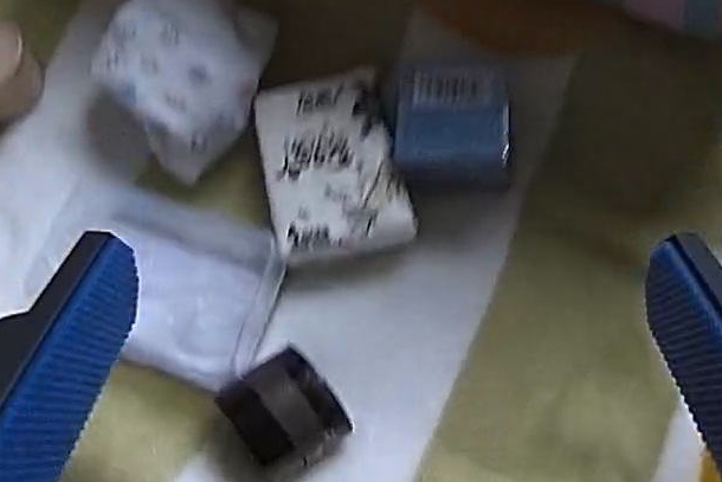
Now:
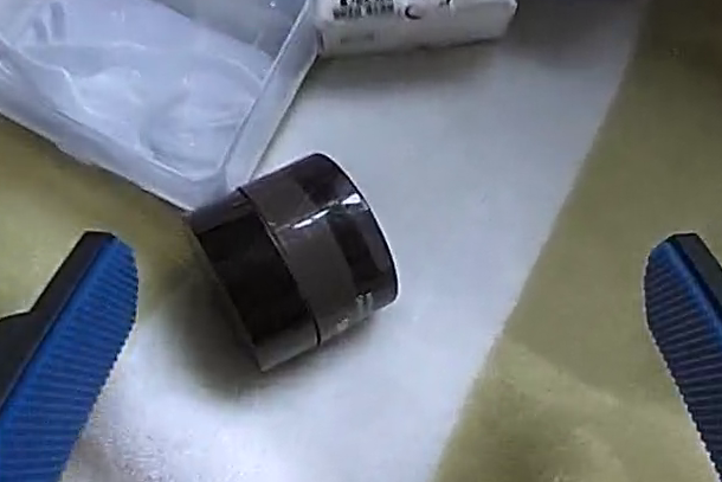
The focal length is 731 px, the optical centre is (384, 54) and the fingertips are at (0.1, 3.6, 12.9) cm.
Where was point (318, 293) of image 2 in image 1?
[299, 434]
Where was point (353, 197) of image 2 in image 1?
[312, 376]
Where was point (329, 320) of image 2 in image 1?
[309, 449]
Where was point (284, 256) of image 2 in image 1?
[274, 414]
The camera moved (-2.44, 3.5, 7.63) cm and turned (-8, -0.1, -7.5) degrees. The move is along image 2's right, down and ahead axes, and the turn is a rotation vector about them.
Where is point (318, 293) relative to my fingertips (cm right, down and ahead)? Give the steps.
Match in image 1: (299, 434)
Lens distortion: too large to triangulate
Depth by eye ≈ 12.5 cm
Right of the camera ≈ -1.2 cm
Down from the camera ≈ 4.3 cm
Offset = (right, down, depth) - fingertips = (-1.2, 4.3, 12.5) - (0.1, 3.6, 12.9) = (-1.3, 0.7, -0.4) cm
Between the fingers? yes
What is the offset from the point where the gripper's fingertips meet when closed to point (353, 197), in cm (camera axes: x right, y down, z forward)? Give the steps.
Match in image 1: (312, 376)
Lens distortion: too large to triangulate
Depth by eye ≈ 13.2 cm
Right of the camera = (x - centre x) * depth / focal length = (353 - 384) * 13.2 / 731 = -0.6 cm
Down from the camera = (y - centre y) * depth / focal length = (197 - 54) * 13.2 / 731 = 2.6 cm
Offset = (right, down, depth) - fingertips = (-0.6, 2.6, 13.2) - (0.1, 3.6, 12.9) = (-0.7, -1.0, 0.3) cm
Between the fingers? maybe
